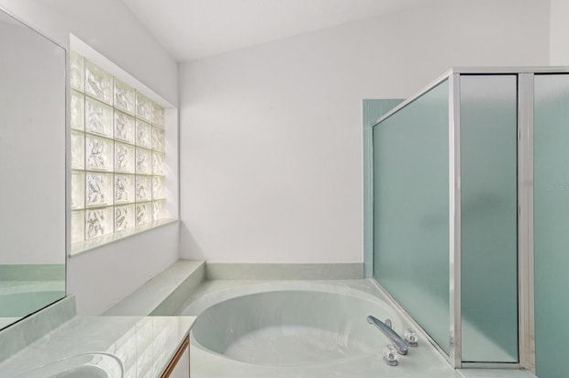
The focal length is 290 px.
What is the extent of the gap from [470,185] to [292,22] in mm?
1677

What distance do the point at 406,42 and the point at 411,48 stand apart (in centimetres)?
6

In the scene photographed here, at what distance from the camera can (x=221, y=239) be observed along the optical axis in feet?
7.80

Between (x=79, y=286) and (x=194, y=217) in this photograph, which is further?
(x=194, y=217)

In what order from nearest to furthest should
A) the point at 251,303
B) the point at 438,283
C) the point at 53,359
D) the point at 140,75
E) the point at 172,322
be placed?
the point at 53,359, the point at 172,322, the point at 438,283, the point at 140,75, the point at 251,303

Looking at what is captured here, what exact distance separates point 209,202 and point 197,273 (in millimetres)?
555

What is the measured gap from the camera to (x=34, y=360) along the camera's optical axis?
2.80 ft

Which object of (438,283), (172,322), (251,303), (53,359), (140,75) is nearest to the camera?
(53,359)

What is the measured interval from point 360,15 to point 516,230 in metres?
1.86

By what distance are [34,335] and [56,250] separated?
0.97 ft

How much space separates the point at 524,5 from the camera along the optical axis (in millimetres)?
2231

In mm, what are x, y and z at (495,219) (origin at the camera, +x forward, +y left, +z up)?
(1120, -804, -117)

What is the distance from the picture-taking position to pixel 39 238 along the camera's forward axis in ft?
3.44

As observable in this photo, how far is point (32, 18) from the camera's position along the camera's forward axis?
1036mm

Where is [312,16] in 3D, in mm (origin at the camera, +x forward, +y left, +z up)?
(2079, -199, 1229)

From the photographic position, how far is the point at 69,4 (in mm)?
1184

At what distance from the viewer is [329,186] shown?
233cm

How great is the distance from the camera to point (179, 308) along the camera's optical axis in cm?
183

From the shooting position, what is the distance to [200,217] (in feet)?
7.80

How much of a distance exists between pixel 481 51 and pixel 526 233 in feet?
5.86

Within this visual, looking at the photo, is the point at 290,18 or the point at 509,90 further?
the point at 290,18

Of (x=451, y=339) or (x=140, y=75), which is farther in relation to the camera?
(x=140, y=75)

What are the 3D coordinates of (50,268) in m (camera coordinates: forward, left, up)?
(1.10, 0.87, -0.29)
